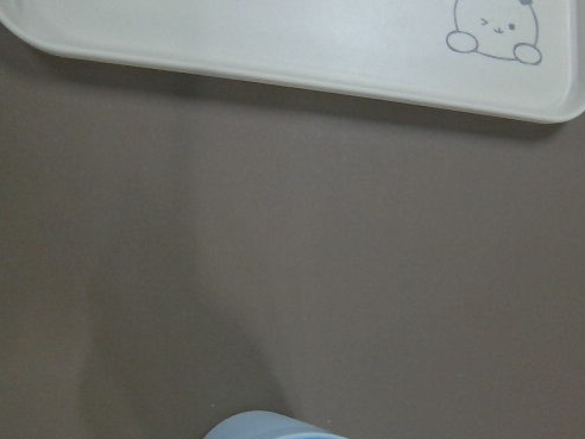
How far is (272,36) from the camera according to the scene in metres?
0.27

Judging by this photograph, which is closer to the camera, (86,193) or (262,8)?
(86,193)

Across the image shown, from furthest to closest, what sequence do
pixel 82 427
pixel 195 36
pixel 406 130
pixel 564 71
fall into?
pixel 564 71, pixel 406 130, pixel 195 36, pixel 82 427

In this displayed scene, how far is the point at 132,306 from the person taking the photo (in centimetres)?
23.5

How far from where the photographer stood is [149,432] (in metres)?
0.23

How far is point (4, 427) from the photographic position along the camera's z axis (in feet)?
0.71

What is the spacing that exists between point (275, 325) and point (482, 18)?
19.8cm

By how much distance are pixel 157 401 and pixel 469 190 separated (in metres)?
0.18

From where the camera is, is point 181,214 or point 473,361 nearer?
point 181,214

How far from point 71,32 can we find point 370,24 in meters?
0.14

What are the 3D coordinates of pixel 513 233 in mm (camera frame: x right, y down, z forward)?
(116, 8, 290)

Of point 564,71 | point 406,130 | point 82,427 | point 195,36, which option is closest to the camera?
point 82,427

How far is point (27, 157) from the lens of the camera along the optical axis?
0.23 m

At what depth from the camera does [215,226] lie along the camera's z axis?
249mm

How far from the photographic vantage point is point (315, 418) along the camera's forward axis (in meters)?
0.25

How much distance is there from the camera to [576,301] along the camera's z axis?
0.29m

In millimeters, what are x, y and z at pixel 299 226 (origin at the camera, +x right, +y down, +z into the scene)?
(3, 3, 259)

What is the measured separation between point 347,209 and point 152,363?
113 millimetres

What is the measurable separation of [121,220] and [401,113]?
0.15m

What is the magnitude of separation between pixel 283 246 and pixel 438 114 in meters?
0.11

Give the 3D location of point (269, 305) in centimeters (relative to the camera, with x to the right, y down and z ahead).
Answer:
(-1.1, 3.9, 25.1)

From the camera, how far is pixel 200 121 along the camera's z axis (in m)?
0.25
